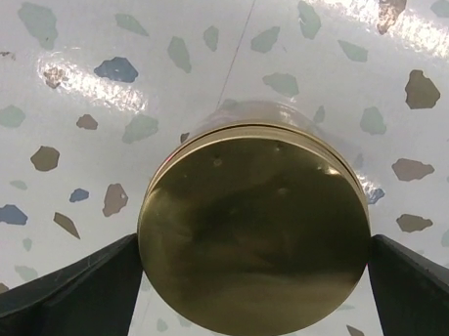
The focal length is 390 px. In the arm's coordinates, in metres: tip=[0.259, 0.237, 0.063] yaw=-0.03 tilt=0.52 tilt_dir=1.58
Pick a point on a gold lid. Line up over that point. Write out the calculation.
Gold lid: pixel (253, 229)
Going straight down, the gripper lands at: (254, 244)
Gap right in the picture: about 0.001 m
Gap up in the picture: about 0.013 m
Picture right, in the arm's axes = (cos(yaw), sin(yaw)) = (cos(-0.03), sin(-0.03)) = (1.000, -0.030)
Picture up, in the arm's axes = (-sin(yaw), cos(yaw)) = (0.030, 1.000)
Move = gap right * picture right + gap up * picture up = 0.001 * (1.000, -0.030) + 0.013 * (0.030, 1.000) = (0.001, 0.013) m
New position = tip + move = (0.259, 0.237) + (0.001, 0.013) = (0.260, 0.250) m
Length of the move = sqrt(0.001^2 + 0.013^2) = 0.013 m
Already lined up (within 0.02 m)? 0.013 < 0.02, so yes
